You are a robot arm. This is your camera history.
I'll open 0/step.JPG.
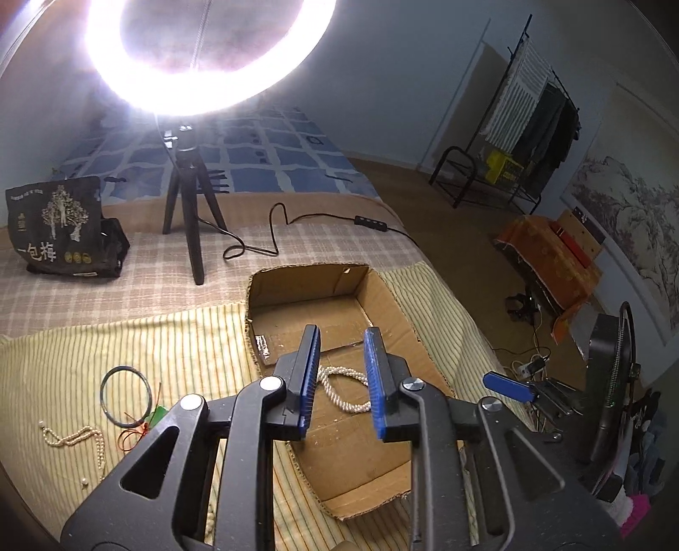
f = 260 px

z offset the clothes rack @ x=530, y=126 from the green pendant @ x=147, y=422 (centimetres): 131
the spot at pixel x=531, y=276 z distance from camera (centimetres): 131
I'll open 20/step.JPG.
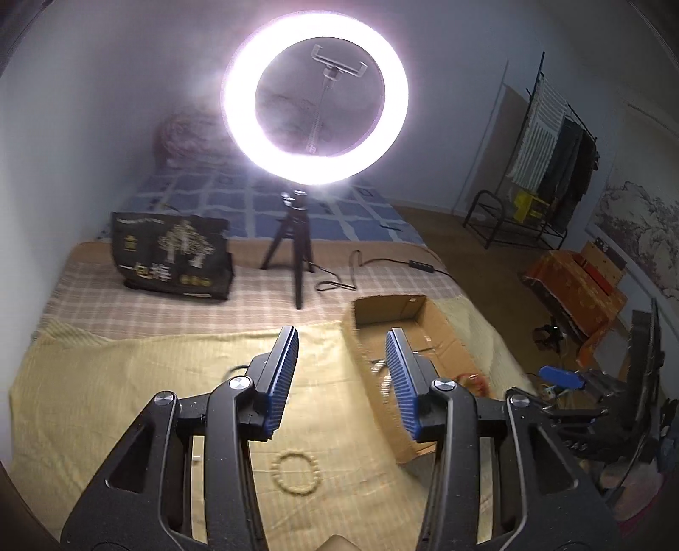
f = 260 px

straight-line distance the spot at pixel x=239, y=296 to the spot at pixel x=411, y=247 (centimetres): 51
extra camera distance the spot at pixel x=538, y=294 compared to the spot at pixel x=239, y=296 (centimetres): 94
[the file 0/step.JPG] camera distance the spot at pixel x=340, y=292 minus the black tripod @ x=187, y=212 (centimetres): 8
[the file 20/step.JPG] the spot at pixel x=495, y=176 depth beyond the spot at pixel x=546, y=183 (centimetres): 31
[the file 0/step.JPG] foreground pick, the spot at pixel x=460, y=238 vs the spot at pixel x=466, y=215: spot at pixel x=460, y=238
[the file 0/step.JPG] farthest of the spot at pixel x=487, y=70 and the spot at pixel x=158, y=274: spot at pixel x=487, y=70
